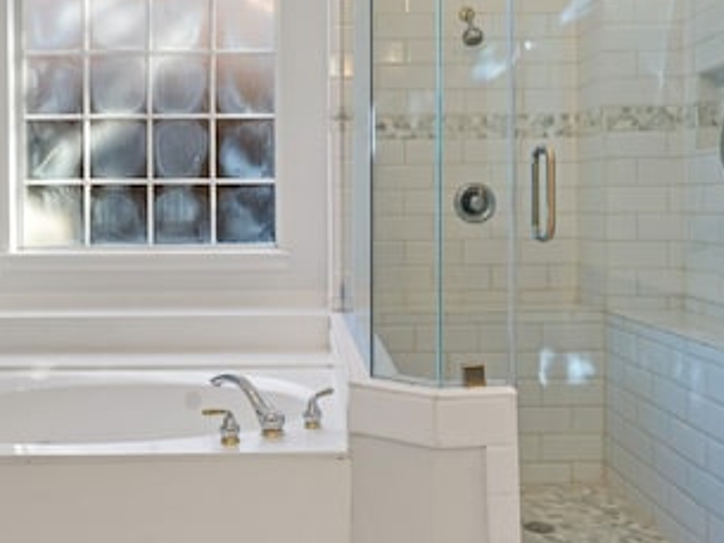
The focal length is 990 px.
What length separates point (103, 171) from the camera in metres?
4.08

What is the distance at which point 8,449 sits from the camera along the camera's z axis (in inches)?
91.4

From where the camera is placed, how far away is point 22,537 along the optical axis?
7.51 ft

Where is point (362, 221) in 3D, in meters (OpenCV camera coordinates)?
(0.00, -0.15, 2.89)

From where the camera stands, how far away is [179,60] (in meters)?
4.08

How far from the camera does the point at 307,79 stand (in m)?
4.00

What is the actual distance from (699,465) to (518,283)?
2.10ft

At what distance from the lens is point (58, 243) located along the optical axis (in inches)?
160

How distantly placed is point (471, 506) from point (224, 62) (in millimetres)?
2487

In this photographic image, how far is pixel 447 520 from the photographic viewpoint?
7.18ft

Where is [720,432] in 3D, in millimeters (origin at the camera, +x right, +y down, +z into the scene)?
(869, 390, 2500)

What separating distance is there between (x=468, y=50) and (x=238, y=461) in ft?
3.71

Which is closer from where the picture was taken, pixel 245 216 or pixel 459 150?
pixel 459 150

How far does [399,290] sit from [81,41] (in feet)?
7.50

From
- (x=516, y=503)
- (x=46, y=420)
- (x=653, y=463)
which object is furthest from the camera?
(x=46, y=420)

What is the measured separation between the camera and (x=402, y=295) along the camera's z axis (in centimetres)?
240

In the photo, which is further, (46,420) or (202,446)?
(46,420)

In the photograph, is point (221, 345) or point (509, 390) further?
point (221, 345)

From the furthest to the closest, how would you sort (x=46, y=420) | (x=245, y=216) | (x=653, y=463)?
(x=245, y=216), (x=46, y=420), (x=653, y=463)

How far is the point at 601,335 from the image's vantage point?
8.29 feet

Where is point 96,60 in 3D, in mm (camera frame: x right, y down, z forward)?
(-1119, -889, 4054)

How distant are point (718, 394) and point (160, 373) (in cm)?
172

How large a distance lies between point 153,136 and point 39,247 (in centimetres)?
67
